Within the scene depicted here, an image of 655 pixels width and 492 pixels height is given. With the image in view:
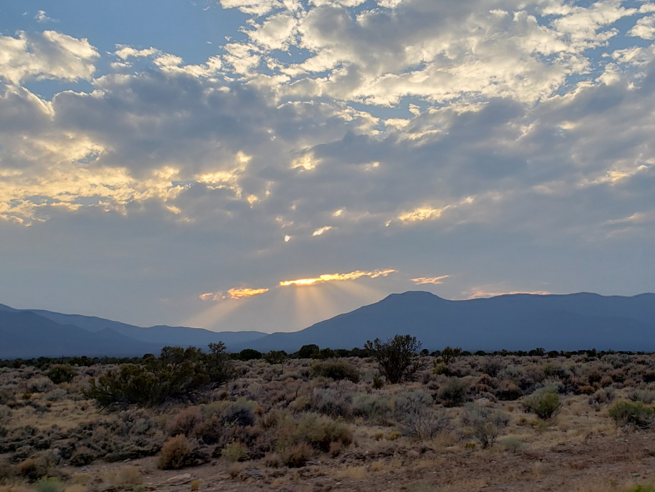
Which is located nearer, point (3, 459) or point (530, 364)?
point (3, 459)

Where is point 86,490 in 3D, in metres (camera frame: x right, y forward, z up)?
(-4.35, 9.53, -4.44)

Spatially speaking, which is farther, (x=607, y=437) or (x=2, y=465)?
(x=607, y=437)

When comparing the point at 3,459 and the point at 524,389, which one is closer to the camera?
the point at 3,459

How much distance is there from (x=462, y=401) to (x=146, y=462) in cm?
1156

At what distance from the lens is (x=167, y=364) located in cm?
2065

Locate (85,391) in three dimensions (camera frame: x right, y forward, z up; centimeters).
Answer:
(-840, 1834, -510)

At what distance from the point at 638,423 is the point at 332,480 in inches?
341

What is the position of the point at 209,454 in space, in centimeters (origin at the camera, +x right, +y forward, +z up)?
(-265, 1177, -473)

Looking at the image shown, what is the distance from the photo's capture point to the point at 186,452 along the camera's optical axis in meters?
11.3

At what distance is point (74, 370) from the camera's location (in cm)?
3133

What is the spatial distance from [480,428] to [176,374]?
11013 mm

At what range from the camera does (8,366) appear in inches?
1664

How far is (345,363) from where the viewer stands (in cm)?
2731

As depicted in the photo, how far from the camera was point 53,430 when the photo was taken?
14202 mm

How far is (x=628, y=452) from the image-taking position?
33.4ft

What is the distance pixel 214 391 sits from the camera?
2062cm

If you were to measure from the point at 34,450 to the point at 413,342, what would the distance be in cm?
1911

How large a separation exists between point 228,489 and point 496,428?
7.45 meters

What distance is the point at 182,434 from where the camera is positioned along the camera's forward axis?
12.2m

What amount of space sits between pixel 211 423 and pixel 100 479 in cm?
309

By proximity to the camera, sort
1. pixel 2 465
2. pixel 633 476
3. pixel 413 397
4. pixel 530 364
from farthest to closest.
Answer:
1. pixel 530 364
2. pixel 413 397
3. pixel 2 465
4. pixel 633 476

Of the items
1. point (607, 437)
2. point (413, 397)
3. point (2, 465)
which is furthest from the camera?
point (413, 397)
